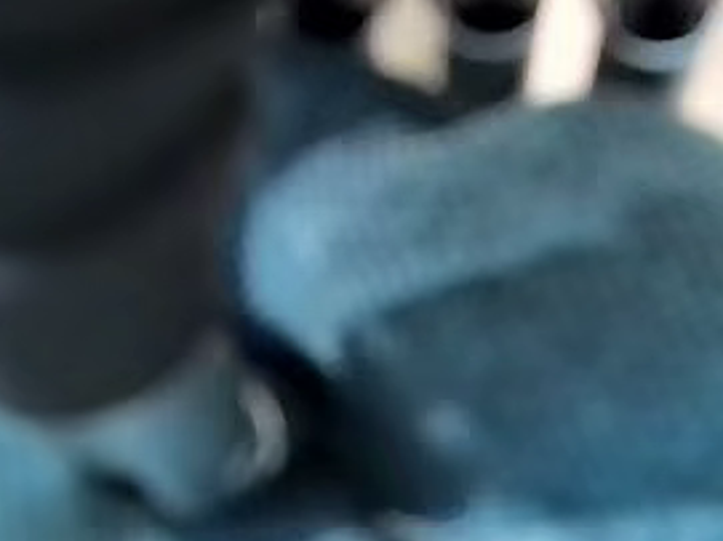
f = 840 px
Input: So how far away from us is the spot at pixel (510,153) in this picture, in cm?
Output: 11.0 cm
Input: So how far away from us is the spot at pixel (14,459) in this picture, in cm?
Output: 10.3 cm
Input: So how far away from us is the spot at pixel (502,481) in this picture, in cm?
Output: 10.0 cm
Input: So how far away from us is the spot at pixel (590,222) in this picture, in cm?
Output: 10.5 cm
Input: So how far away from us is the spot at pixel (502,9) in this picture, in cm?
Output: 13.3 cm
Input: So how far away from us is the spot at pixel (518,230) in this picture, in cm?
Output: 10.7 cm
